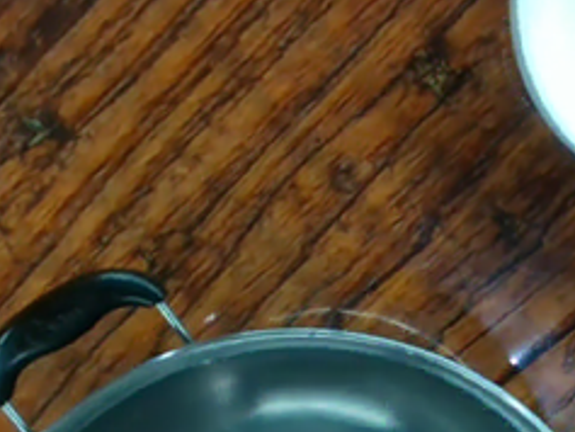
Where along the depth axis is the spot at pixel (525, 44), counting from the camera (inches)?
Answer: 16.6 inches
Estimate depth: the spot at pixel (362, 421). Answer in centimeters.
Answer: 48.8 centimeters
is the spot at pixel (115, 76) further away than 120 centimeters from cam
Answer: no
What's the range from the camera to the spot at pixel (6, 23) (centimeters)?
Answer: 49.5 centimeters
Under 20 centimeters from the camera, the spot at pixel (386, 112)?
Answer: no
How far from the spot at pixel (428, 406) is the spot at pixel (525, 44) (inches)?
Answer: 6.3 inches
